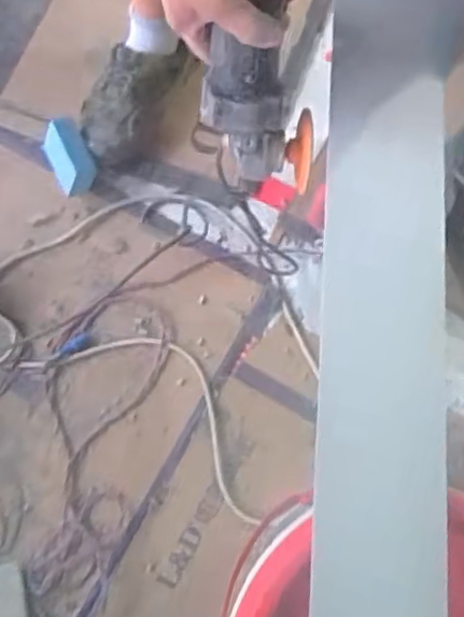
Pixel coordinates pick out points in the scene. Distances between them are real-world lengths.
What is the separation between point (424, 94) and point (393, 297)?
0.19m

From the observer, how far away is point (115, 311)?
0.97 metres

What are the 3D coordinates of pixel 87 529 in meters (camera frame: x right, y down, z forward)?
(-0.184, 0.284, 0.888)

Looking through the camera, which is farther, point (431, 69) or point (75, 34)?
point (75, 34)

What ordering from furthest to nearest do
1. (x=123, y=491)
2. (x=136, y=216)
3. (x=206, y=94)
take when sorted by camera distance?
(x=136, y=216) > (x=123, y=491) > (x=206, y=94)

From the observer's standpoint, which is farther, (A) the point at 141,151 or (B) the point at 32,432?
(A) the point at 141,151

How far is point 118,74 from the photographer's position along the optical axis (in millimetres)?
979

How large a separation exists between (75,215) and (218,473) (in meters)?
0.43

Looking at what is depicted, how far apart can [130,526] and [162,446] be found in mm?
106

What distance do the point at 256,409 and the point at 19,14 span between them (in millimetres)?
741

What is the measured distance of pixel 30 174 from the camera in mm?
1010

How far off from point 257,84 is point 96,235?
0.50m

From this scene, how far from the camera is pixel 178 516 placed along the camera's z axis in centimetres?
89.0

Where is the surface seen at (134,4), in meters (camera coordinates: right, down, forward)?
(-0.135, -0.419, 0.910)

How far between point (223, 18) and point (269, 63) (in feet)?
0.20

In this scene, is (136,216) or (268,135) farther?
(136,216)

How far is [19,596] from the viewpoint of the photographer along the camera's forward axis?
868 mm

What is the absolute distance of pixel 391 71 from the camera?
0.58 metres

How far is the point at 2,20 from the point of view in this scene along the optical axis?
1.08 meters

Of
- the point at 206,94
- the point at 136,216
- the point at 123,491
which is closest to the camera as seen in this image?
the point at 206,94

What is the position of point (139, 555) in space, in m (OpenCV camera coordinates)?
(-0.117, 0.314, 0.879)

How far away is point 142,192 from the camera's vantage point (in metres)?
1.00

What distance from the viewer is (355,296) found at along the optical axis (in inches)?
22.15
